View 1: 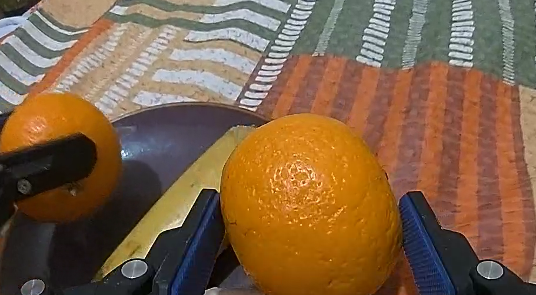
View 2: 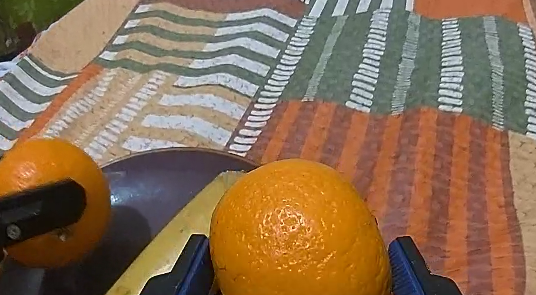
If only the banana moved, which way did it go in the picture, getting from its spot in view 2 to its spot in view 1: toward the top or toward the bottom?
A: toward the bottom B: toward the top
B: toward the top
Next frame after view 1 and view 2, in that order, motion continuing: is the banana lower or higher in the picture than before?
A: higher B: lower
B: lower
